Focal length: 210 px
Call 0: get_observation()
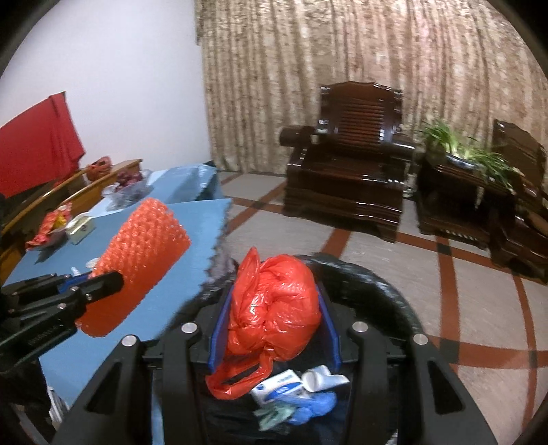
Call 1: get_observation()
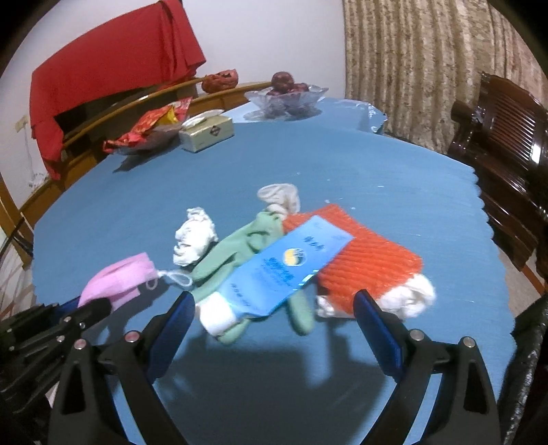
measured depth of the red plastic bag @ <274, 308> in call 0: 3.7 inches.
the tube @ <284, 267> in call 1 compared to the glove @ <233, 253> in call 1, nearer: The tube.
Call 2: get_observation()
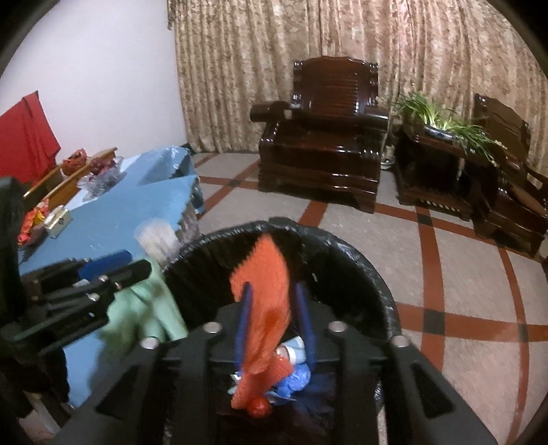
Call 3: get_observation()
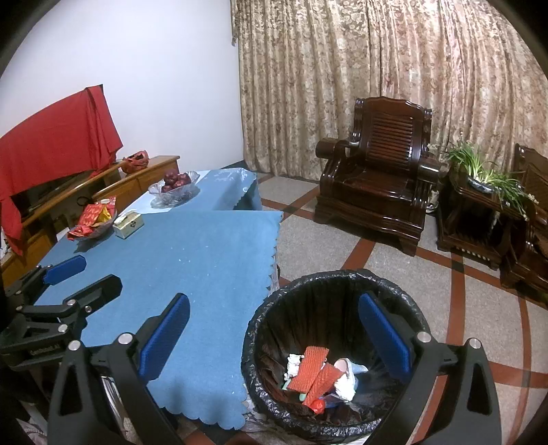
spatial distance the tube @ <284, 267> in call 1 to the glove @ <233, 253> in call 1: 2.1 inches.
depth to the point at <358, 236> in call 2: 41.1 inches.
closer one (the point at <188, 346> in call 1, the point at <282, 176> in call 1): The point at <188, 346> in call 1.
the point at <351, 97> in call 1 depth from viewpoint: 77.9 inches.
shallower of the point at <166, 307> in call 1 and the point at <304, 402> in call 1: The point at <304, 402> in call 1.
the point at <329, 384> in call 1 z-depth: 4.5 inches.
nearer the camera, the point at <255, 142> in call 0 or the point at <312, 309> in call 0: The point at <312, 309> in call 0.
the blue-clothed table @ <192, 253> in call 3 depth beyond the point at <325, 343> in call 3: 3.5 inches.
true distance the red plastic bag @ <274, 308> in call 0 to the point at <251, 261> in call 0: 1.1 inches.
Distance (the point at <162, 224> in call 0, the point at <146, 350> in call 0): 4.6 inches.
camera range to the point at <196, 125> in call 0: 88.9 inches.
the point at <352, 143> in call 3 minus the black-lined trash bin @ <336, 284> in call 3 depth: 46.4 inches.
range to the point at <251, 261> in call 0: 4.3 inches.
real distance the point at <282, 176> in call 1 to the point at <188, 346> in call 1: 10.2 inches.
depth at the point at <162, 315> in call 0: 11.6 inches.
